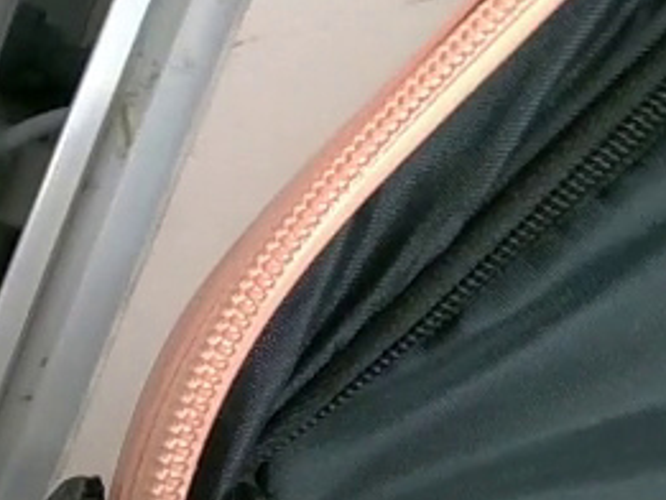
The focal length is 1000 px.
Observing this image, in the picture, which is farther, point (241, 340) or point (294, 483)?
point (294, 483)

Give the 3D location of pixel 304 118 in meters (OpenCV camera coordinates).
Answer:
(-0.007, -0.031, 0.247)

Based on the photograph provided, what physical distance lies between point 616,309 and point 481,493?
0.132 ft

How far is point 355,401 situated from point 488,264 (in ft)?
0.103

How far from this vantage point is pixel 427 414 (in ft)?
0.571

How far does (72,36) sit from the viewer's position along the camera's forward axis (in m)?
0.270

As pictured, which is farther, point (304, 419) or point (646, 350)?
point (646, 350)

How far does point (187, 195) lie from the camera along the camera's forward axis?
0.795 ft

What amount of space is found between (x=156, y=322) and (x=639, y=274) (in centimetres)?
11.1

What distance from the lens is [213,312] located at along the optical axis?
127 millimetres

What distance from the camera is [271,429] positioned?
0.155 m

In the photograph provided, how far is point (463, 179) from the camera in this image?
16.3 cm

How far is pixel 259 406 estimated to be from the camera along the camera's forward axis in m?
0.146

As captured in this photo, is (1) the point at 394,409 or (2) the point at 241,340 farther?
(1) the point at 394,409

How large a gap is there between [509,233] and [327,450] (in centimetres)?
4.6

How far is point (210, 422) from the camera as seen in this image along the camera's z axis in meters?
0.121

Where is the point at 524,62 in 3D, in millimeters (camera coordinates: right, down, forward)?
(28, -27, 159)

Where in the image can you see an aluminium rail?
(144, 100)
